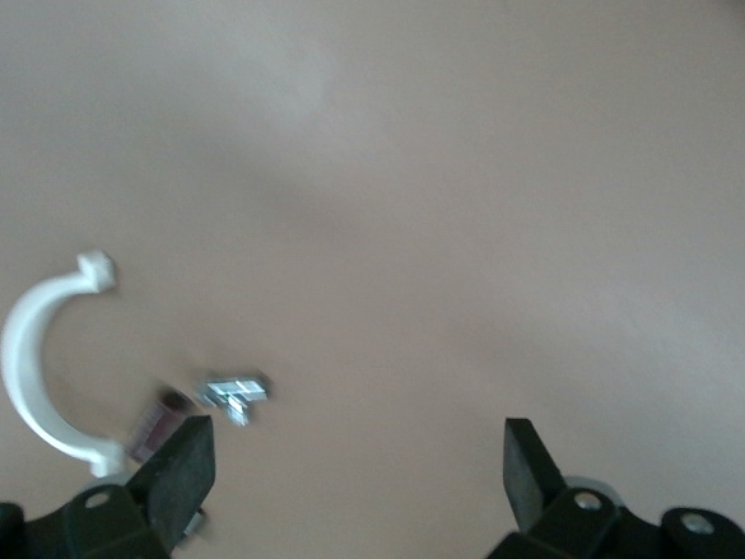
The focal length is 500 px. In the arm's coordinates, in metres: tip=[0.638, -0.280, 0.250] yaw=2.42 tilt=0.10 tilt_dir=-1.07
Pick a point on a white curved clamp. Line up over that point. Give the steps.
White curved clamp: pixel (36, 368)
Going straight down, the gripper lands at: (406, 315)
Gap right in the image ≈ -0.350 m
Gap up in the image ≈ -0.051 m
Image right, in the arm's axes = (cos(yaw), sin(yaw)) = (cos(2.42), sin(2.42)) = (-0.751, 0.661)
Image up, in the arm's axes = (-sin(yaw), cos(yaw)) = (-0.661, -0.751)
Move = gap right * image right + gap up * image up = -0.350 * (-0.751, 0.661) + (-0.051) * (-0.661, -0.751) = (0.297, -0.193) m
Target = tip + move = (0.638, -0.280) + (0.297, -0.193) = (0.935, -0.473) m
Distance to move = sqrt(0.297^2 + (-0.193)^2) = 0.354 m
Lined up to begin with (within 0.02 m)? 0.354 >= 0.02, so no
